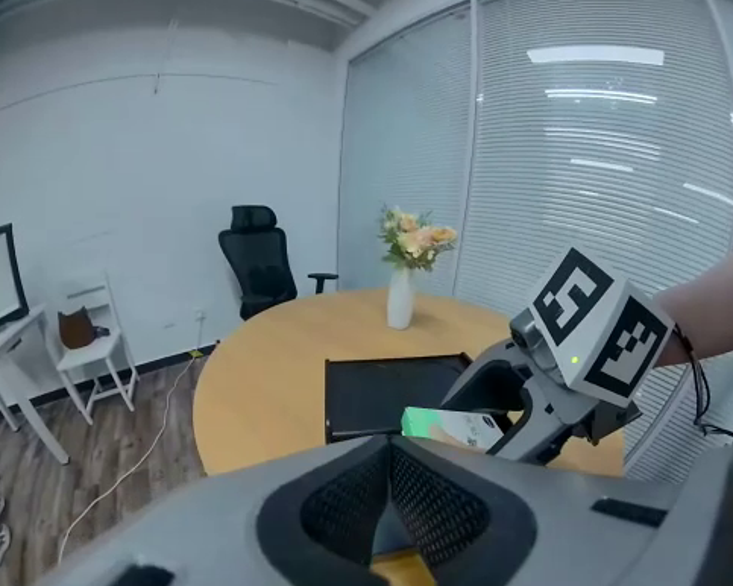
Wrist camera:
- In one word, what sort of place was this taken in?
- Office
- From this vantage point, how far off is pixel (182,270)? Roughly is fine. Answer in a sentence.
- I'd estimate 1512 millimeters.
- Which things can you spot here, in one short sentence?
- I can spot a round table, a vase of flowers, a black tray, a green and white box, two grippers, a black office chair, a white chair with a brown bag-like item on it, and part of a screen.
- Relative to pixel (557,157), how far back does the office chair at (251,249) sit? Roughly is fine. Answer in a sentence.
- The gap is 854 millimeters.
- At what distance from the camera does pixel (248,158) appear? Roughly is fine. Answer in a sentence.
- Pixel (248,158) sits about 1571 millimeters away.
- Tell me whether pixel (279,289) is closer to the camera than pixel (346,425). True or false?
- False.
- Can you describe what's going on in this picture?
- A gripper with patterned black-and-white markers on a cube is holding a small green and white box near a black tray. Another gripper's dark jaws fill the bottom of the view, and a person's arm reaches in from the right. Behind them are pale walls, a chair on wood-look flooring and large panes with blinds.
